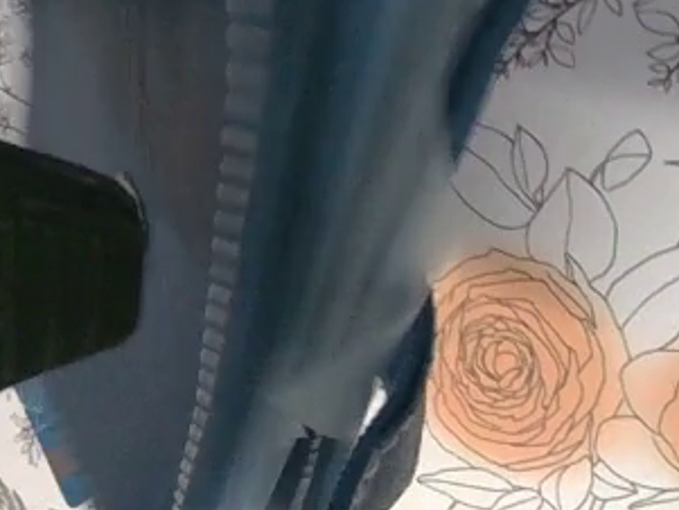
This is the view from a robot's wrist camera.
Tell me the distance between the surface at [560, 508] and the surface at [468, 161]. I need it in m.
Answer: 0.062 m
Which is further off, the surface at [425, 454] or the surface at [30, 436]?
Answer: the surface at [30, 436]
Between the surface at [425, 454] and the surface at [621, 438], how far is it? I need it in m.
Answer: 0.038 m
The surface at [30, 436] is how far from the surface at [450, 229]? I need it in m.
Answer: 0.143 m
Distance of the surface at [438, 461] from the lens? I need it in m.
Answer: 0.180 m
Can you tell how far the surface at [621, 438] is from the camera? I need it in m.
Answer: 0.159 m
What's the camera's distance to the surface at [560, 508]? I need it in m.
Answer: 0.167 m
